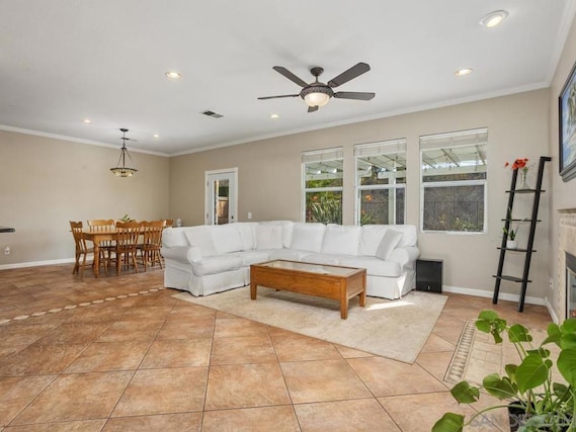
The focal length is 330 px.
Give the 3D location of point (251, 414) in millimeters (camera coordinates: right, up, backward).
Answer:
(-205, -1106, -1831)

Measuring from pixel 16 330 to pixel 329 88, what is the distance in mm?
3786

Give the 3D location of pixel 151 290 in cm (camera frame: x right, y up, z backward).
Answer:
(-192, -105, -454)

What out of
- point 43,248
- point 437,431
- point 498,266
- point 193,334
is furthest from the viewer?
point 43,248

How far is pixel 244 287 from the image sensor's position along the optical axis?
4.79m

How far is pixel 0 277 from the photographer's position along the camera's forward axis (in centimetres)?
521

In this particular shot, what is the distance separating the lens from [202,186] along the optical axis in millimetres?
7978

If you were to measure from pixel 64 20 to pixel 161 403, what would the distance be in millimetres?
3084

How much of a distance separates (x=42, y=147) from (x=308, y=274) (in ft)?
20.5

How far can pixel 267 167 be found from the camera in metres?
6.80

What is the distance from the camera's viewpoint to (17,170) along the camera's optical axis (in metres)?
6.13

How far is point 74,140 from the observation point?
6883 mm

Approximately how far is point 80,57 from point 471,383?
4485 millimetres

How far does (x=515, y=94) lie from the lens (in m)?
4.30

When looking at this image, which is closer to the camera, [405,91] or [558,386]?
[558,386]

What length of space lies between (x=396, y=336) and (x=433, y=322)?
645 millimetres

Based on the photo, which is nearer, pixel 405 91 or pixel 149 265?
pixel 405 91

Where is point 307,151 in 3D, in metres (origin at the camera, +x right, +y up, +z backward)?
(0.36, 1.22, -6.25)

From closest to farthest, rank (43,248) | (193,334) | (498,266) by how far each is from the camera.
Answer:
(193,334), (498,266), (43,248)

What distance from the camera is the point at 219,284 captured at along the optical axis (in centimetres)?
447

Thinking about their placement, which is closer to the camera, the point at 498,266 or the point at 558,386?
the point at 558,386

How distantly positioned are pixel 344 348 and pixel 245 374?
889 mm

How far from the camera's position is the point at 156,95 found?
14.7 feet
